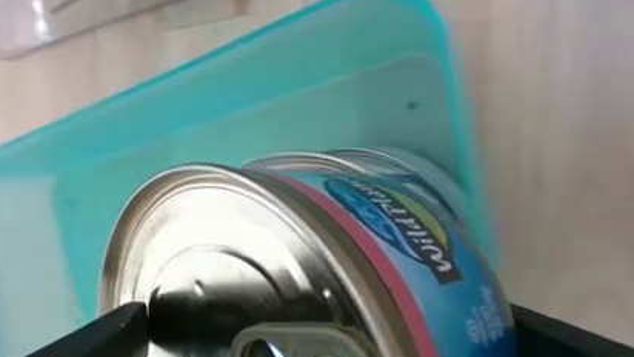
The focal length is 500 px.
Relative to my fingertips, how far to the side is the pull-tab lid at 311,351? I need it in centimeters.
Maybe 0.3 centimeters left.
